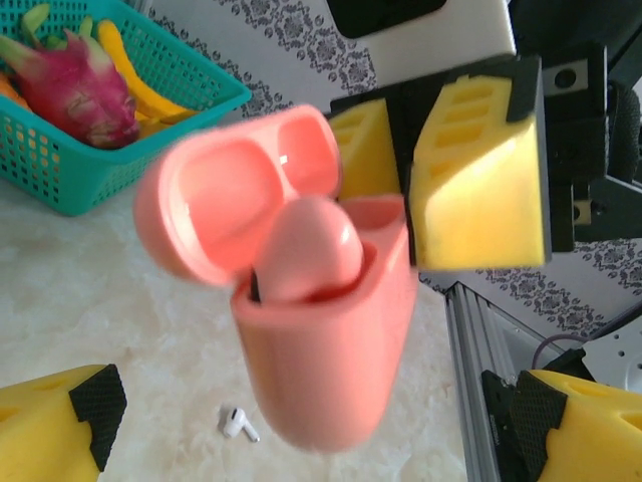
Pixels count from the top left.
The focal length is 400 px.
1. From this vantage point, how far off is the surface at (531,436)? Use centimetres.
8.5 cm
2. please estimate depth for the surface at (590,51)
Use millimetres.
124 mm
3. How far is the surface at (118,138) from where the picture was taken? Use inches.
16.6 in
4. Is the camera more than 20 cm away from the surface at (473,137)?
No
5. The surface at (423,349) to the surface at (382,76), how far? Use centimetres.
45.5 cm
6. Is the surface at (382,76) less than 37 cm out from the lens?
Yes
